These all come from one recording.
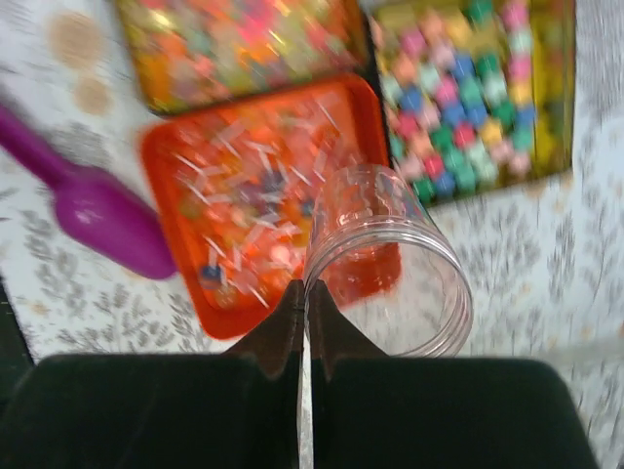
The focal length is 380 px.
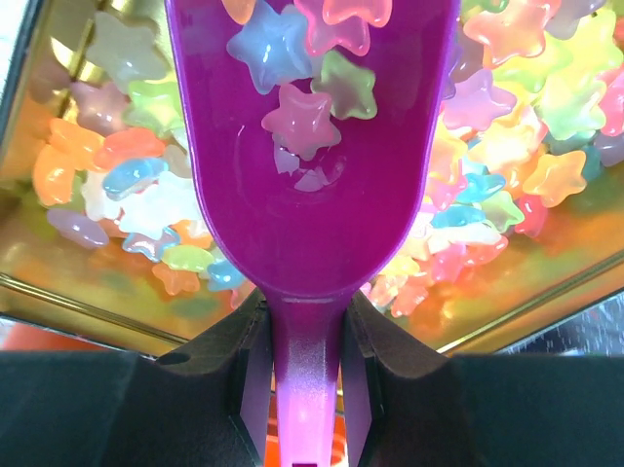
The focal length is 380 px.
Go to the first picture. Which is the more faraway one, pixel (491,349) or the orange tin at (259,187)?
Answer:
pixel (491,349)
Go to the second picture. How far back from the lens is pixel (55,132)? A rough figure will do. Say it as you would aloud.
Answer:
five inches
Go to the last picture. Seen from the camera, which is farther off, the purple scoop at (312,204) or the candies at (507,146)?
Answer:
the candies
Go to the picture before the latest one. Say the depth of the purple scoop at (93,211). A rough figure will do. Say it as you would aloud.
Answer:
twelve inches
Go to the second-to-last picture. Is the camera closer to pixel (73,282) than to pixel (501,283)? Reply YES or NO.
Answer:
YES
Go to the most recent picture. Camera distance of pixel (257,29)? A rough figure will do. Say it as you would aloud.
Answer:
three inches
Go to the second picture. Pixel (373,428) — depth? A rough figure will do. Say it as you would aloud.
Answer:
two inches
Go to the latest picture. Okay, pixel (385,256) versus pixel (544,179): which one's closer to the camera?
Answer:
pixel (385,256)
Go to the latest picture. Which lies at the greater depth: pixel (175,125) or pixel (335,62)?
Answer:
pixel (175,125)
